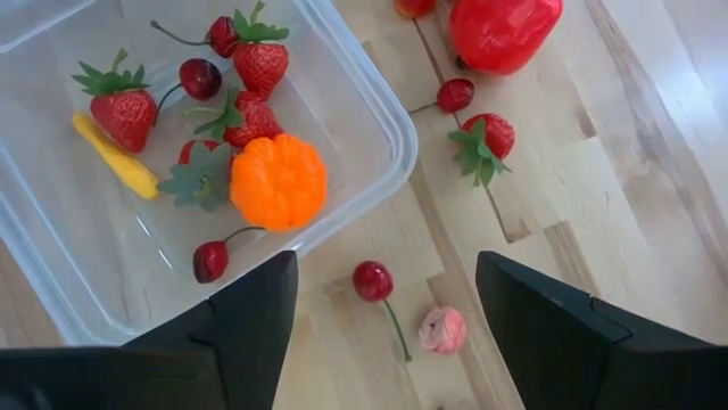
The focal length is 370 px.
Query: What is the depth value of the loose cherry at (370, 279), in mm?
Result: 206
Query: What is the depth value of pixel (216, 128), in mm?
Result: 203
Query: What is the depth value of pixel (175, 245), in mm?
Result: 220
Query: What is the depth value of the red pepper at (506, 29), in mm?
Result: 202
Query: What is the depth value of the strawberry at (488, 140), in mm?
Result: 213
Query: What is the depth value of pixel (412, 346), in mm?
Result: 222
